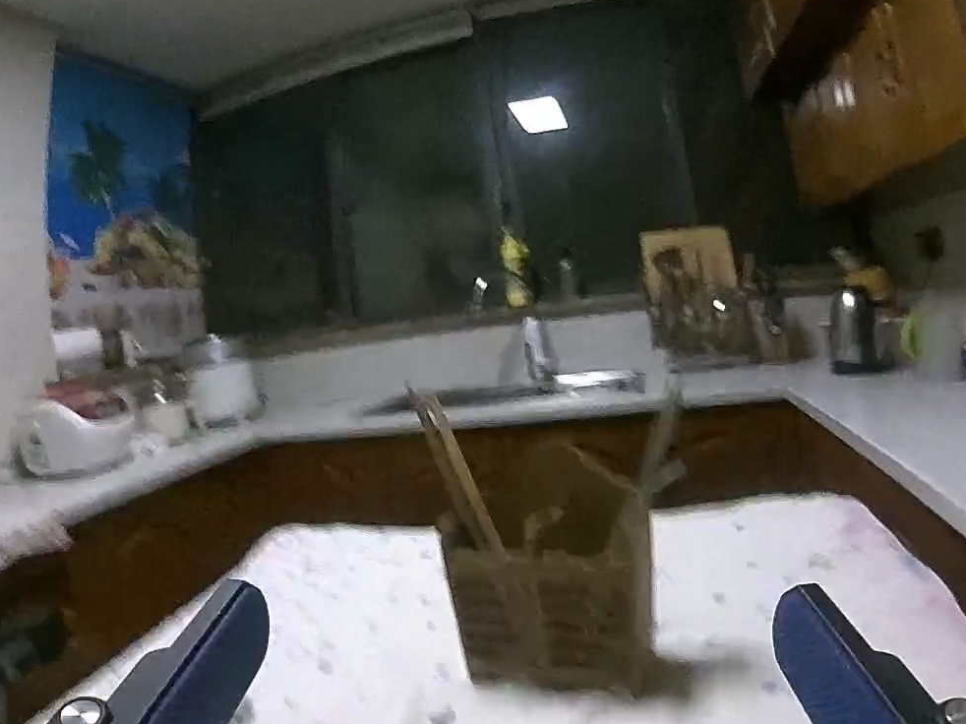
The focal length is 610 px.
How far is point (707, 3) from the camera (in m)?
1.835
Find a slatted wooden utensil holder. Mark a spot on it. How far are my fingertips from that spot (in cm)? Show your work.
Where the fingertips would meet: pixel (520, 575), depth: about 12.9 cm
Slatted wooden utensil holder: pixel (551, 553), depth: about 43.1 cm
Ahead = object depth - fingertip depth = 43.1 - 12.9 = 30.2 cm
Right of the fingertips: about 2.5 cm
Down from the fingertips: about 6.9 cm
Distance = sqrt(ahead^2 + right^2 + down^2) = sqrt(30.2^2 + 2.5^2 + 6.9^2) = 31.1 cm
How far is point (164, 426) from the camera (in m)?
1.541
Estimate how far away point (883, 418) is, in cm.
88.3
